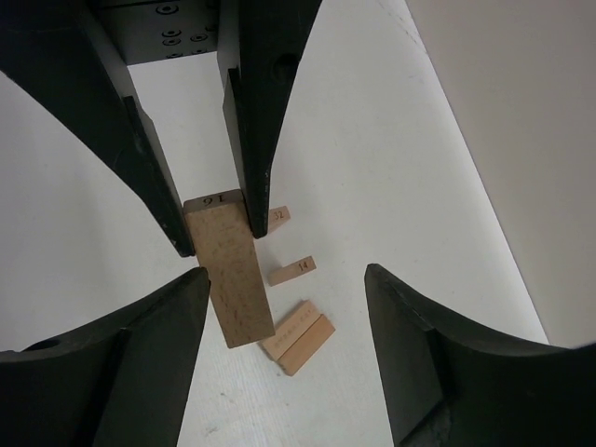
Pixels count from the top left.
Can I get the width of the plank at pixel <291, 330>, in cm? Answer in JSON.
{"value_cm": 2.5}
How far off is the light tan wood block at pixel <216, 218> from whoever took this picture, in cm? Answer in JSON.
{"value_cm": 15.0}
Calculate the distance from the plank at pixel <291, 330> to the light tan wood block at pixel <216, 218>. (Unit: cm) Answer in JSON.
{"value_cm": 28.5}
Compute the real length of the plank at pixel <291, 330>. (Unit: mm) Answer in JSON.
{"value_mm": 74}
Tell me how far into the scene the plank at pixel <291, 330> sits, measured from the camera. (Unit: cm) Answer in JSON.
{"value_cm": 40.7}
